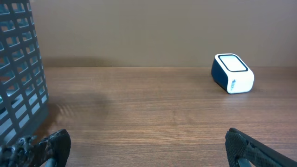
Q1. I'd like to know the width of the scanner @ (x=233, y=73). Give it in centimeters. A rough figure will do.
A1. 10

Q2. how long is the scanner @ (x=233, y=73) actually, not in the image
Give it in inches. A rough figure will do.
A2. 6

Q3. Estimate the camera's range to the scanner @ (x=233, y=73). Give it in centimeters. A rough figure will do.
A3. 44

